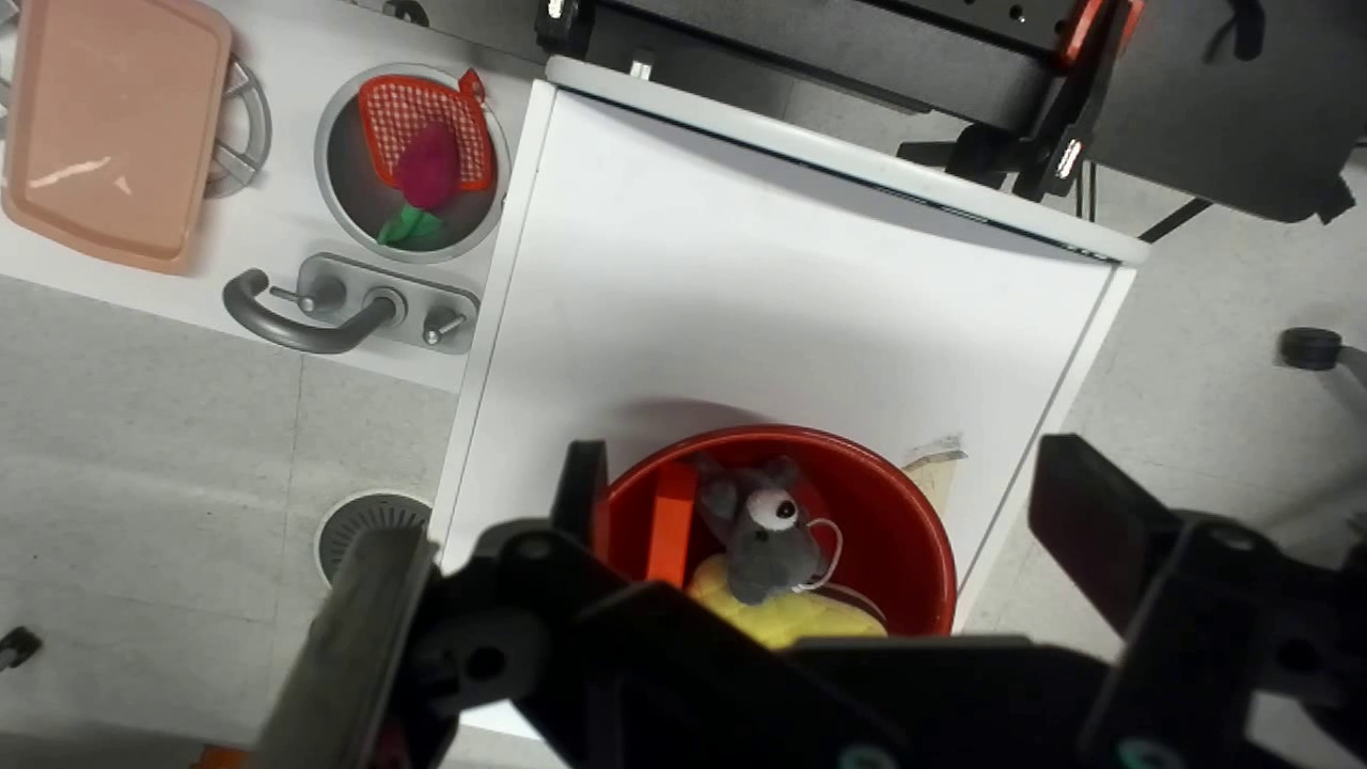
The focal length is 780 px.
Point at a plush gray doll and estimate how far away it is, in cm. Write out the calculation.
Position in the image: (752, 514)
Edge pixels: (742, 468), (777, 594)
Size in the image = √((777 - 742)² + (594 - 468)²) = 131 px
True size ≈ 5.3 cm
Depth = focal length · true size / size in the image = 780 · 5.3 / 131 = 31.6 cm
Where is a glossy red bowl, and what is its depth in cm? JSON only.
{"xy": [857, 492], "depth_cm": 33.3}
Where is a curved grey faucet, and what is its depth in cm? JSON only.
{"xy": [278, 329], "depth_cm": 54.9}
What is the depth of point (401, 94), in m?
0.649
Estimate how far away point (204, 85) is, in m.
0.616
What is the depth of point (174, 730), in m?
1.368
